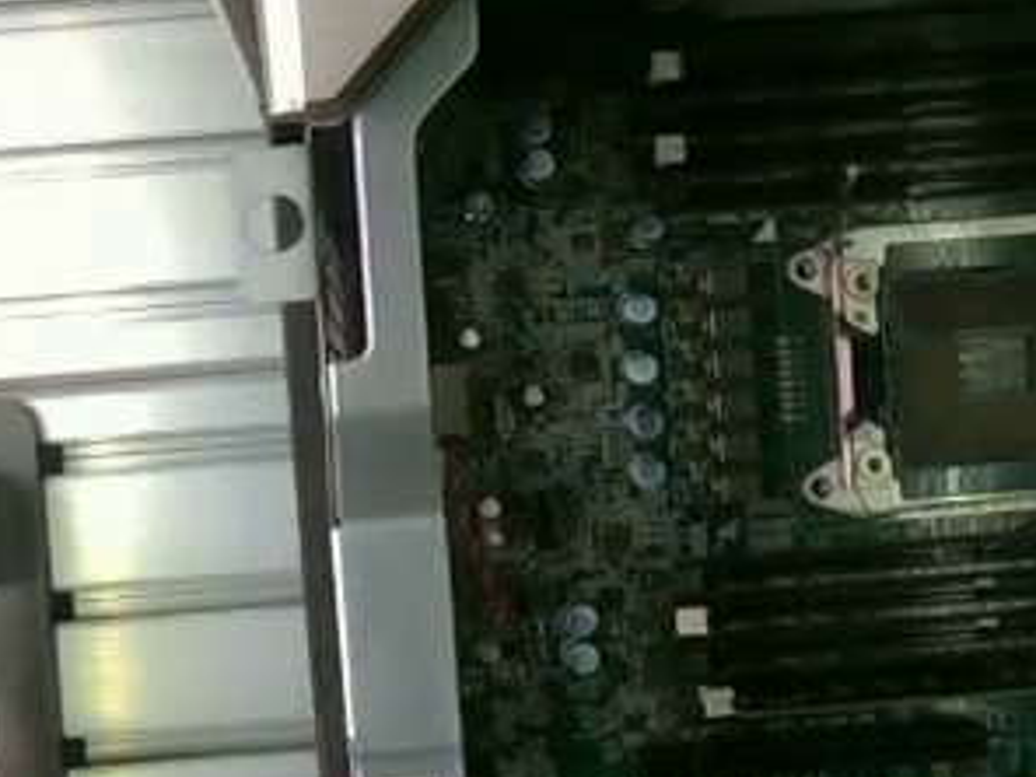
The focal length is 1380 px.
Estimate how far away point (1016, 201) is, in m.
0.352
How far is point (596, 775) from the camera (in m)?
0.355
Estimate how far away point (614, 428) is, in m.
0.353
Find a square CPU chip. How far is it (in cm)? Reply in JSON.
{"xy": [999, 348], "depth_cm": 35.2}
